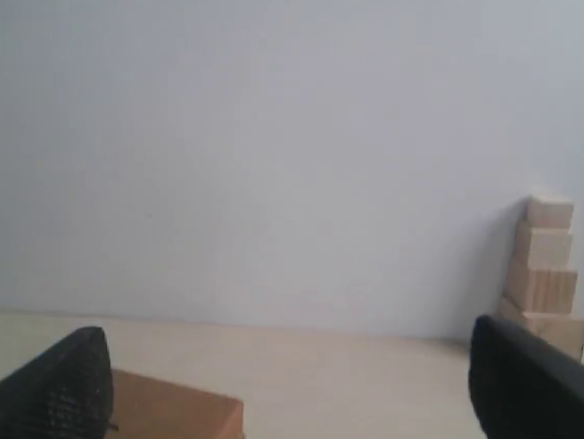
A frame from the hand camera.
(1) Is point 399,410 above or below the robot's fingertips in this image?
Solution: Below
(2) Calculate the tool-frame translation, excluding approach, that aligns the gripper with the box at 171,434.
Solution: 0.079 meters to the left and 0.203 meters down
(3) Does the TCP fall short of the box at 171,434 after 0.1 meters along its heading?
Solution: Yes
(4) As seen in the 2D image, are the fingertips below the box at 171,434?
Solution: No
